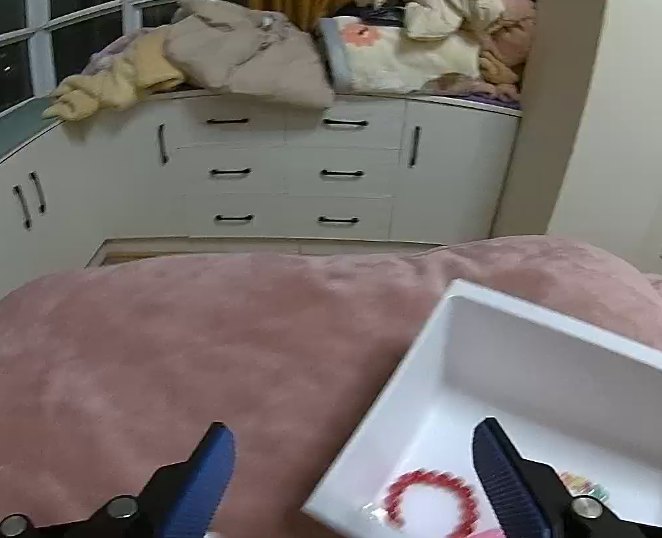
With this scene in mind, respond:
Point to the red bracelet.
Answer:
[432, 505]

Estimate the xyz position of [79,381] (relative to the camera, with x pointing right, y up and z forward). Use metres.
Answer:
(-0.211, -0.086, 0.282)

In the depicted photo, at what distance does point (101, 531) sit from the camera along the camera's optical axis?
59 mm

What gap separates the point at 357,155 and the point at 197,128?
0.506 m

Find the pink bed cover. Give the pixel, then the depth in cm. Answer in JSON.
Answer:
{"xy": [187, 370], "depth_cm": 30.4}

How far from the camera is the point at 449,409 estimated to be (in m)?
0.309

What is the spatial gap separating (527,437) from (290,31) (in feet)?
4.047

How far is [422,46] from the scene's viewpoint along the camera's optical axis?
3.338 feet

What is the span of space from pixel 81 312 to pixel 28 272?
2.767ft

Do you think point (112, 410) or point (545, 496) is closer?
point (545, 496)

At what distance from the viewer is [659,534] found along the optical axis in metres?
0.051

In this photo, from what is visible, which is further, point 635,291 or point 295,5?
point 295,5

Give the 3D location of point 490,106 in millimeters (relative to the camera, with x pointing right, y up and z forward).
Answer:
(484, 521, 1127)

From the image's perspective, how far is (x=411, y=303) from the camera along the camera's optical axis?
0.373m

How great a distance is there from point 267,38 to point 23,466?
3.770 feet

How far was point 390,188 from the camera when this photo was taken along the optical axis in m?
1.312

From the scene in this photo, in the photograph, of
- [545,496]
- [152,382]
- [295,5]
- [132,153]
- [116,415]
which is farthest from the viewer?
[295,5]

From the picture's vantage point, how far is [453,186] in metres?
1.302

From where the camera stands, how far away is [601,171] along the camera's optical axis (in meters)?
0.897
